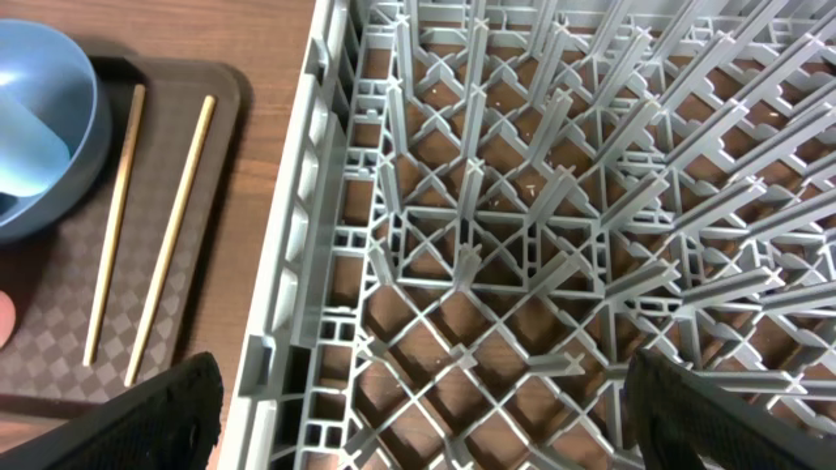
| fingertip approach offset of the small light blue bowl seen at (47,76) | 31.3 centimeters |
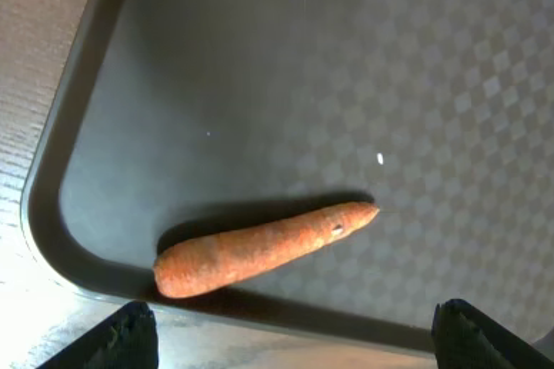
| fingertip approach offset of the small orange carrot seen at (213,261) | 11.5 centimeters |
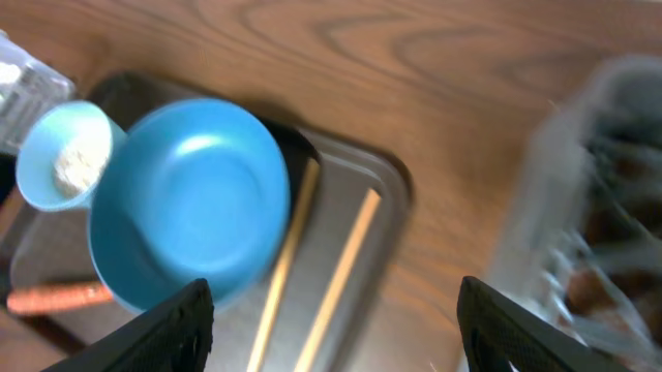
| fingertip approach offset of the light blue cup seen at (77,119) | 29.9 centimeters |
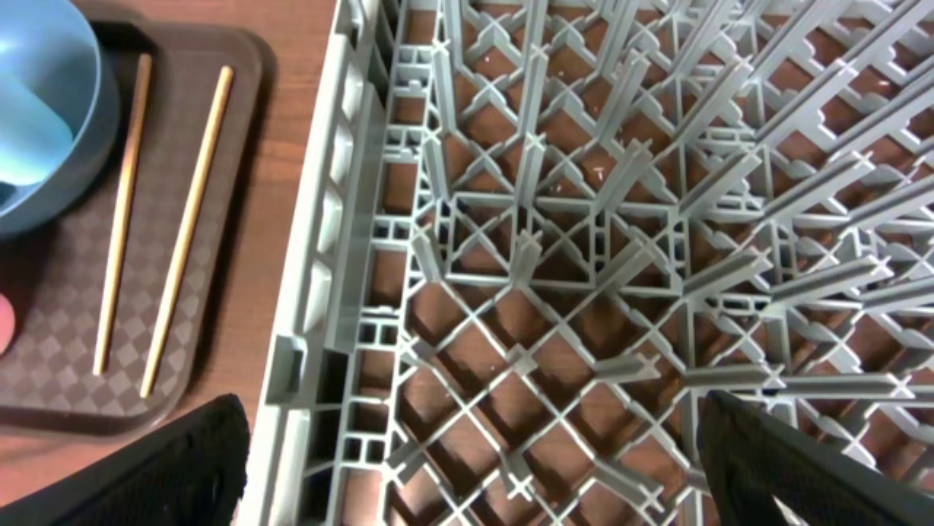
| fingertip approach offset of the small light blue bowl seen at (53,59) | 31.1 centimeters |
